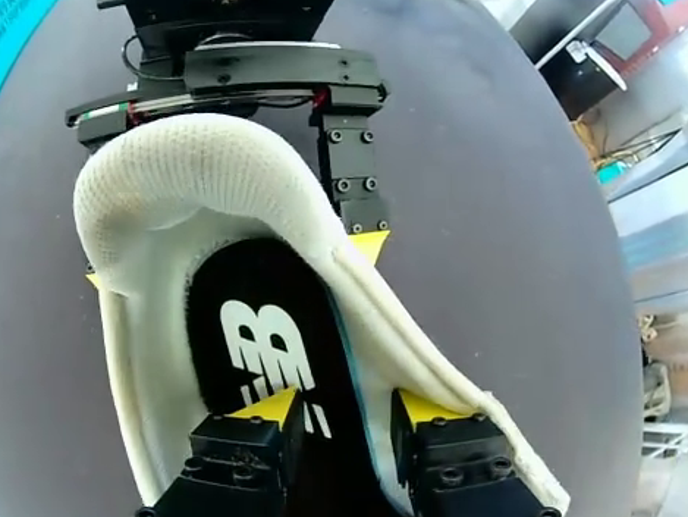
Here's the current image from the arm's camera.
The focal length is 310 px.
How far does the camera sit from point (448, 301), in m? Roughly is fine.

Judging by eye, point (448, 301) is 0.17 m from the camera.

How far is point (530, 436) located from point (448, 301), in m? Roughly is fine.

Between point (530, 436) and point (448, 301), the distance is 0.13 m.

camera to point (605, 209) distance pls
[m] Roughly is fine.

The estimated depth of point (605, 209) from the camera is 0.26 m.

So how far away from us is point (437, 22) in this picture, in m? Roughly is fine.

The distance from the camera to point (437, 22) comes out to 0.26 m.

